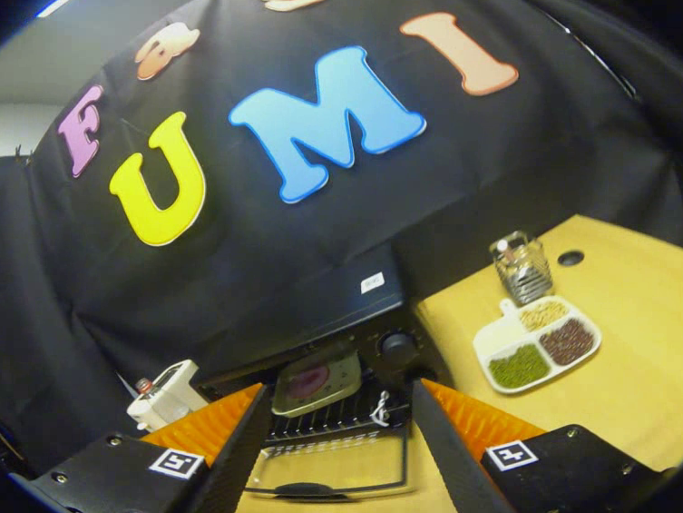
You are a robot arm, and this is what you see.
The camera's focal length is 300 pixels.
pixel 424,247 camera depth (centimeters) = 56
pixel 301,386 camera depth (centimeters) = 40
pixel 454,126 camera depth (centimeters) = 49
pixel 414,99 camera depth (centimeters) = 48
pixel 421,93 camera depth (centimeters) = 48
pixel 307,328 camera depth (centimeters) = 33
